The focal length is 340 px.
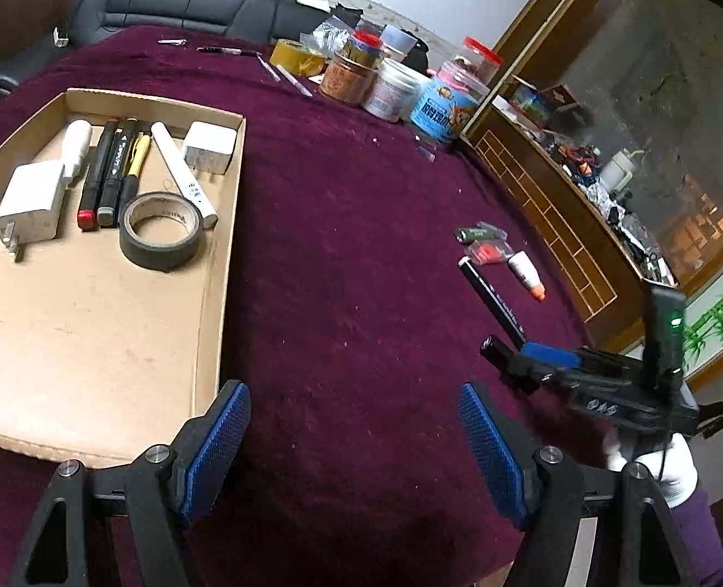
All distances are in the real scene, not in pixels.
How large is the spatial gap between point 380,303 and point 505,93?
1513 mm

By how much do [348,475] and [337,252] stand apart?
174mm

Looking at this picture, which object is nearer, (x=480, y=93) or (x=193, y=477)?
(x=193, y=477)

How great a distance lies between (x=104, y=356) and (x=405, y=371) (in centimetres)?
19.5

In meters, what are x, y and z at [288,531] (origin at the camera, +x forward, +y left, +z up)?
(0.133, 0.035, -0.118)

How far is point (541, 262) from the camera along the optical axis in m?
0.508

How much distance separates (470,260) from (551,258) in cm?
26.4

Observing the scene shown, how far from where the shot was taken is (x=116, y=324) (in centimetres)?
14.9

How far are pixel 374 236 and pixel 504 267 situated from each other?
0.210m

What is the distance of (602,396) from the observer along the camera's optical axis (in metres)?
0.181

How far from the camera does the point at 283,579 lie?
0.115m

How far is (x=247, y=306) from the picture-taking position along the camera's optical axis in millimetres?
203

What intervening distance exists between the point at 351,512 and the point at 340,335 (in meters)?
0.116

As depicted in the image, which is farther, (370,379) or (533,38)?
(533,38)

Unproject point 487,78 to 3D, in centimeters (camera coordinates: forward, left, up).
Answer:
(48.2, -22.7, 38.5)

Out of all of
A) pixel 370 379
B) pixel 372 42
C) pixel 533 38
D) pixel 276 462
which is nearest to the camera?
pixel 276 462

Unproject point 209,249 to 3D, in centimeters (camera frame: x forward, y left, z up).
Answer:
(21.1, 10.3, 3.0)

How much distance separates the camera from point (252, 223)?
0.249m

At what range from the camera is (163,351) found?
0.157 metres

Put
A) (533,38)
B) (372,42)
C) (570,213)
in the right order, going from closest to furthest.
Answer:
(372,42), (570,213), (533,38)

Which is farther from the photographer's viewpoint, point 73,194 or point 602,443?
point 602,443

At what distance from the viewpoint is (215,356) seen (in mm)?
139

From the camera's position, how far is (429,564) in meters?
0.151
